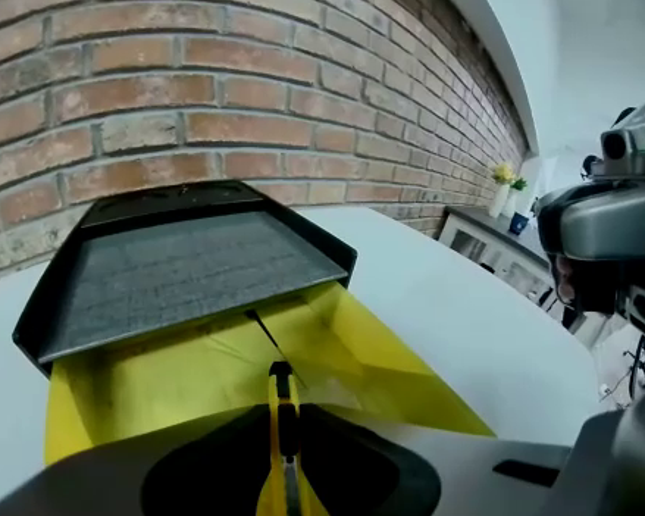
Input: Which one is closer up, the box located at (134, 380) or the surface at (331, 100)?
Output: The box located at (134, 380) is closer to the camera.
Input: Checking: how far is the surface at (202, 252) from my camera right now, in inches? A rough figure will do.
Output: Approximately 6 in.
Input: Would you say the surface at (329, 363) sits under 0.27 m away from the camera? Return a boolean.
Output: true
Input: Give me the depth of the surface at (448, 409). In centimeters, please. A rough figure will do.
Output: Approximately 11 cm.
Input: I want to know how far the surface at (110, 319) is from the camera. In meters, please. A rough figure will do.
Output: The camera is 0.08 m from the surface at (110, 319).
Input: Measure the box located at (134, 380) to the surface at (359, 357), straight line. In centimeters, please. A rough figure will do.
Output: Just about 16 cm.
